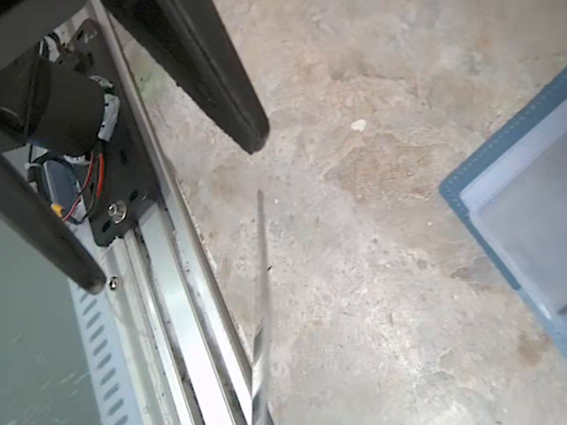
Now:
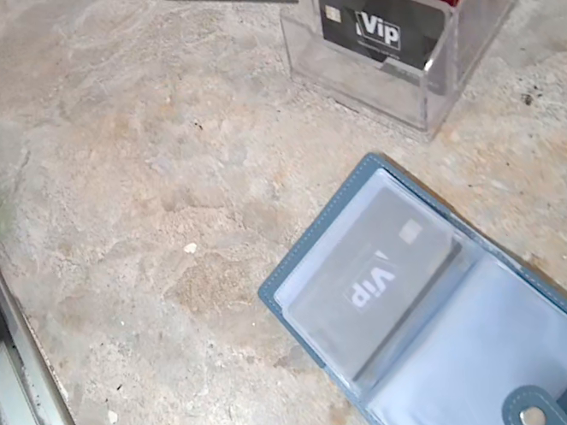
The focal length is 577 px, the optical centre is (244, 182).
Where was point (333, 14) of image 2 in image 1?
out of view
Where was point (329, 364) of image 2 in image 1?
[526, 287]
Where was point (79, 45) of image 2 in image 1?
out of view
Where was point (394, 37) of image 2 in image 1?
out of view
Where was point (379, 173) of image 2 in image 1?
out of view
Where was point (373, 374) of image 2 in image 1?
out of view
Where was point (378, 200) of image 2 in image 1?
out of view
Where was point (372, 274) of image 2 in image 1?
out of view
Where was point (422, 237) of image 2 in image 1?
out of view
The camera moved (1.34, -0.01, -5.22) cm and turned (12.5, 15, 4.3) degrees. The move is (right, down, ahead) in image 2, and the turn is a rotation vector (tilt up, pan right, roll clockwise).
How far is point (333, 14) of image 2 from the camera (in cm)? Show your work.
Match in image 1: out of view, so can't triangulate
Depth by eye ≈ 34.9 cm
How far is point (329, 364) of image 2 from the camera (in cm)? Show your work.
Match in image 1: (526, 287)
Lens distortion: small, but non-square pixels can throw off triangulation
Depth by eye ≈ 30.2 cm
